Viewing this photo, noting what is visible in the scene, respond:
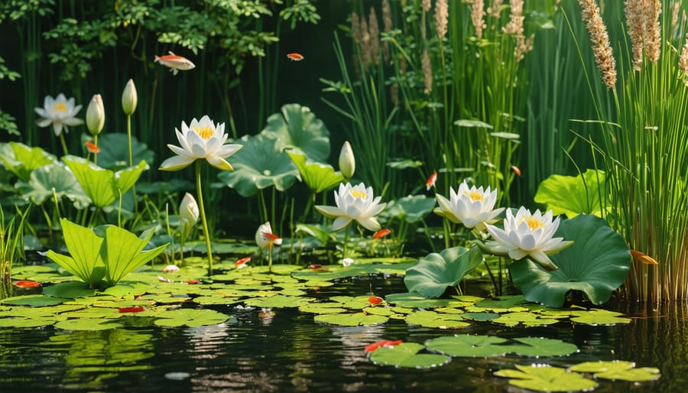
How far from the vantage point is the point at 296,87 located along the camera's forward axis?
534 centimetres

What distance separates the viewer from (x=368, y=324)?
2.30 meters

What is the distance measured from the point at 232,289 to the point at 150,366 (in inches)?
40.5

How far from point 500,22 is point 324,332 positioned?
8.98ft

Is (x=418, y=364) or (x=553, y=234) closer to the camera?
(x=418, y=364)

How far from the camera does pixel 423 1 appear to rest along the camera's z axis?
4.02 meters

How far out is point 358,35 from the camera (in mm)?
4598

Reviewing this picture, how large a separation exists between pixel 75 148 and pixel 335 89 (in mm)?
1990

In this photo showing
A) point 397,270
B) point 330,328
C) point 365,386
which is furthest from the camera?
point 397,270

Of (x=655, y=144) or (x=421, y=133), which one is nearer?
(x=655, y=144)

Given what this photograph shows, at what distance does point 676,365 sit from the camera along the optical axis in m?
1.85

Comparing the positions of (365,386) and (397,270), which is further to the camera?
(397,270)

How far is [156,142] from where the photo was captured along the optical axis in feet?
17.6

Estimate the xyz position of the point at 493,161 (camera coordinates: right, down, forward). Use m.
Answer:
(0.75, -0.18, 3.90)

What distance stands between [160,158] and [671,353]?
4028mm

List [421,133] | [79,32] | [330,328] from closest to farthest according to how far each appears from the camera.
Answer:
[330,328] → [421,133] → [79,32]

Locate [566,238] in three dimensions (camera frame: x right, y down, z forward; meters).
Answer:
(0.77, 0.14, 2.68)

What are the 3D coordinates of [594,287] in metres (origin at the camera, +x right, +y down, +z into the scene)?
(0.79, 0.29, 2.44)

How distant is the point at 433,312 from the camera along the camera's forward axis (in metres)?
2.43

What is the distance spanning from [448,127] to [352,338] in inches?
83.5

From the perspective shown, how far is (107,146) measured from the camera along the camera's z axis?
4.91 metres

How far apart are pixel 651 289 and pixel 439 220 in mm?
2294

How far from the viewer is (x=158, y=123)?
539cm
